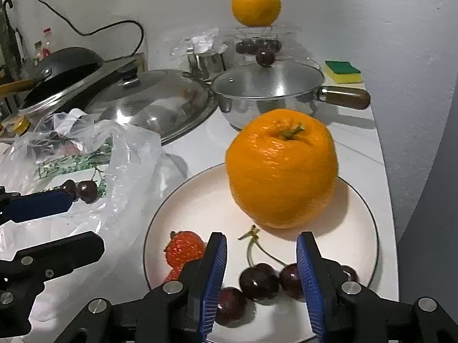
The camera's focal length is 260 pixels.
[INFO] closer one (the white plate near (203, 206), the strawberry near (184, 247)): The strawberry.
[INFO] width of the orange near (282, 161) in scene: 0.080m.
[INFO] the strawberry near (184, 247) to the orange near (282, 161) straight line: 0.096m.
